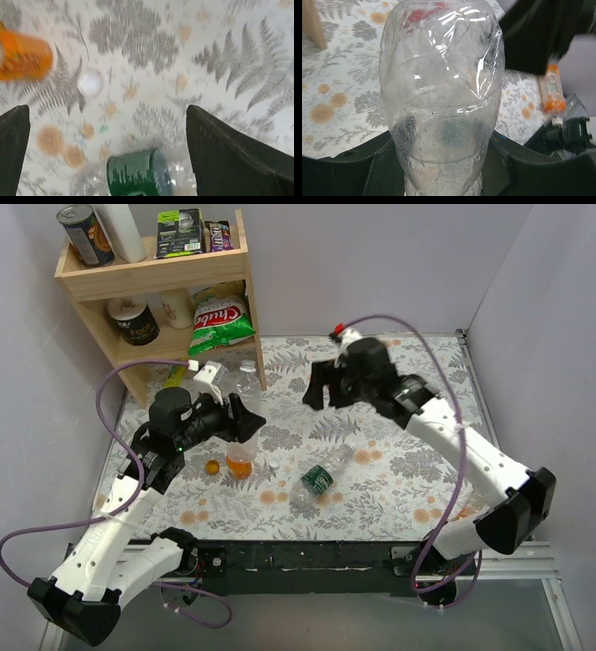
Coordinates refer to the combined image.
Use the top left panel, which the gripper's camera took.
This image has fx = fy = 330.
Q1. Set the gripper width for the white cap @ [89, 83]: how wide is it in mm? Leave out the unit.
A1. 34

